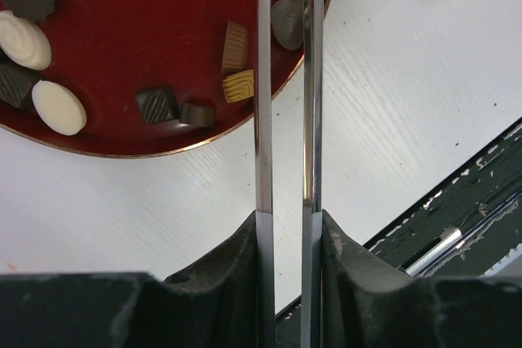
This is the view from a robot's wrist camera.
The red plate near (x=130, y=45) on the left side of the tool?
yes
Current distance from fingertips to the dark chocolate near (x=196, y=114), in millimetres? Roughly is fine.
123
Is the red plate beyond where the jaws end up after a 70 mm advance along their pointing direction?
yes
